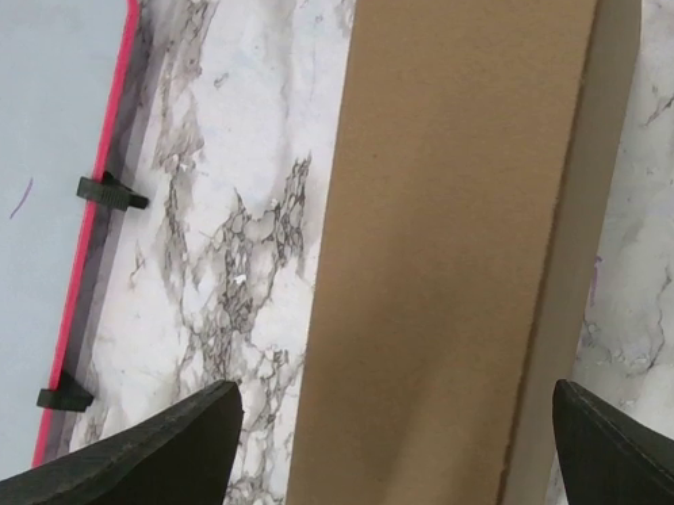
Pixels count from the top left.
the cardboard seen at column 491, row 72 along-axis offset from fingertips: 5.1 centimeters
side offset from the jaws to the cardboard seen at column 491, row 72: right 2.4 centimeters
